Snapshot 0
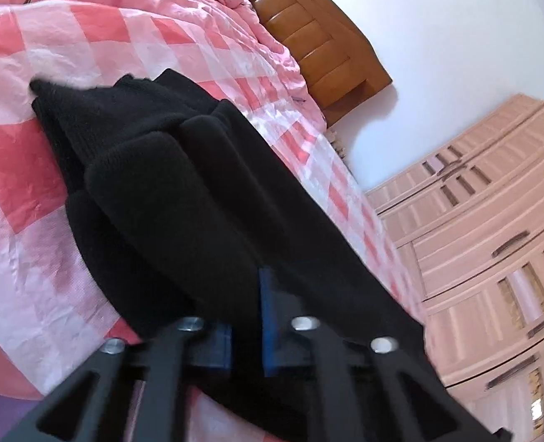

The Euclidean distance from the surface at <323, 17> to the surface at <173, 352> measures 72.9 inches.
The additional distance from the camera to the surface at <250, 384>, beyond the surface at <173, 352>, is 1.9 inches.
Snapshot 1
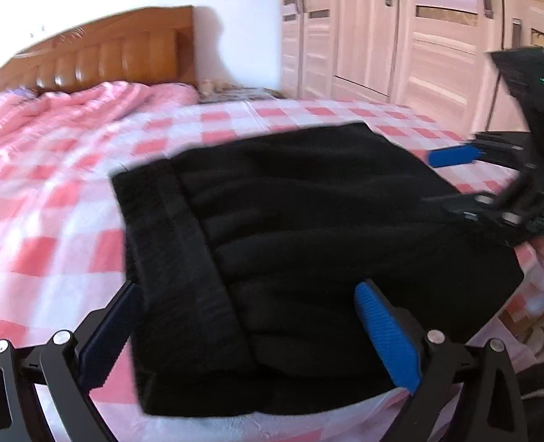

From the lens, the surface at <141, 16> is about 43.9 inches away.
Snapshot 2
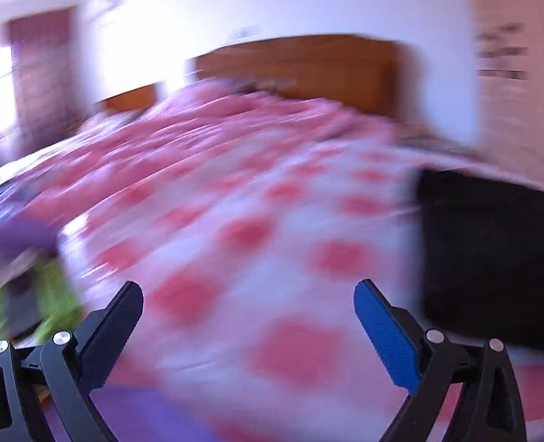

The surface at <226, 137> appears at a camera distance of 30.2 inches.
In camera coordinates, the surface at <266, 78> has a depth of 69.5 inches.
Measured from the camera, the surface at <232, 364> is 7.0 inches away.
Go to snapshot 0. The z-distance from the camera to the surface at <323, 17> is 50.0 inches.
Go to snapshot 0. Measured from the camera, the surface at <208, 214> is 4.1 inches away.
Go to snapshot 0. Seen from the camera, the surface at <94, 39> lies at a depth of 5.1 inches.
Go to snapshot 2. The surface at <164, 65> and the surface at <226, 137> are 91.3 inches apart.
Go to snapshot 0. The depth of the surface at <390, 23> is 49.6 inches.
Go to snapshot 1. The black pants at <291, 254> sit 5.0 inches from the camera.
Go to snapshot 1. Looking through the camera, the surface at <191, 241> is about 5.4 inches away.
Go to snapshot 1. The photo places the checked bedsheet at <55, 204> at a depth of 10.0 inches.
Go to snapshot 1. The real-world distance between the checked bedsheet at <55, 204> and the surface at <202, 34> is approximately 67.7 inches.
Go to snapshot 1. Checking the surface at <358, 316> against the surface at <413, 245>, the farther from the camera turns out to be the surface at <413, 245>.
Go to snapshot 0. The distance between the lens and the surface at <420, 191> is 57.5 inches.
